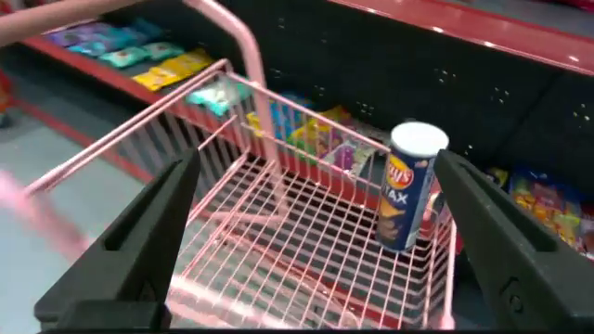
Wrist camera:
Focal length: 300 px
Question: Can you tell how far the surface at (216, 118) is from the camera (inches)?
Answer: About 32.9 inches

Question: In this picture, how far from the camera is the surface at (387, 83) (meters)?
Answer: About 0.820 meters

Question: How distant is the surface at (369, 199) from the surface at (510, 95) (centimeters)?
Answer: About 40.3 centimeters

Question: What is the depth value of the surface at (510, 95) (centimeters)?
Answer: About 69.6 centimeters

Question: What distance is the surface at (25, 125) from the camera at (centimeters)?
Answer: About 145.1 centimeters

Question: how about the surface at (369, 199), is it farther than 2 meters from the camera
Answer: No

